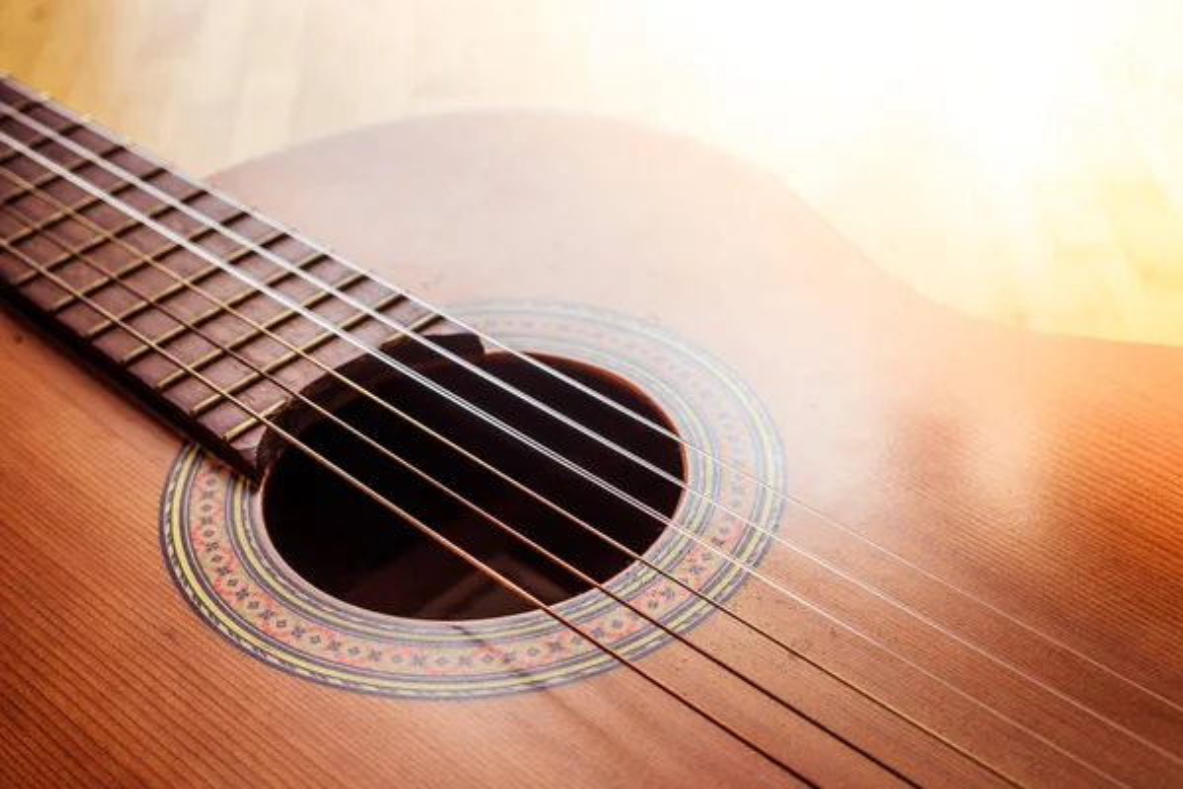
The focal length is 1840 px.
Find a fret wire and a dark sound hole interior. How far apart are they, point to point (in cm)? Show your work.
Fret wire: pixel (306, 352), depth: about 36.4 cm
Dark sound hole interior: pixel (417, 561), depth: about 39.3 cm
Difference in the image plane: about 4.8 cm
Depth difference = 39.3 - 36.4 = 2.9 cm
Straight-line distance = sqrt(difference in the image plane^2 + depth difference^2) = sqrt(4.8^2 + 2.9^2) = 5.6 cm
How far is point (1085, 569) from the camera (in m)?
0.318
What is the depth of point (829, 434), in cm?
34.6
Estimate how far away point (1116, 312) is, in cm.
45.7
